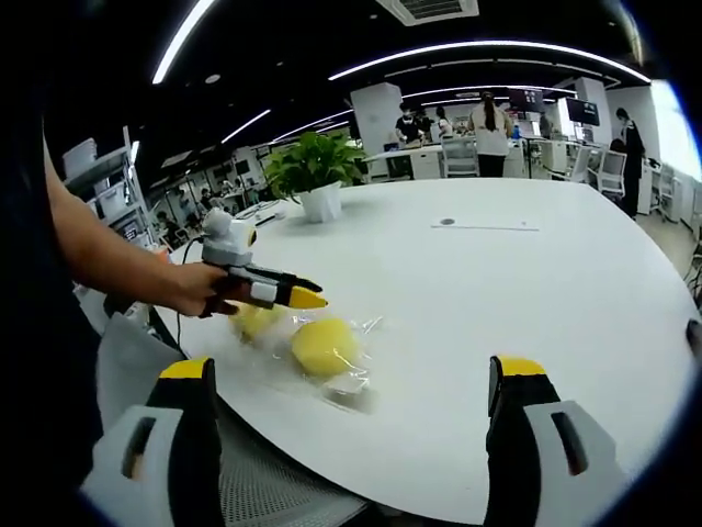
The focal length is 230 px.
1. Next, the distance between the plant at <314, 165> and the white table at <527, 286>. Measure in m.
0.653 metres.
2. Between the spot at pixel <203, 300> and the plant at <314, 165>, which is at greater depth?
The plant at <314, 165>.
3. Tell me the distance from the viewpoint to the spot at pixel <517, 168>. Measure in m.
2.293 metres.
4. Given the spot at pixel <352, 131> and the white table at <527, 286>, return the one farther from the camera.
The spot at pixel <352, 131>.
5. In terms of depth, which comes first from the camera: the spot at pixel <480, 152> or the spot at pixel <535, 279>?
The spot at pixel <535, 279>.
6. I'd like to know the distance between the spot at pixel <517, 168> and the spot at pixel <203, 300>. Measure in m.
3.352 metres.
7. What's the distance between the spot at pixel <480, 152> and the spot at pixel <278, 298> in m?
2.800 metres.
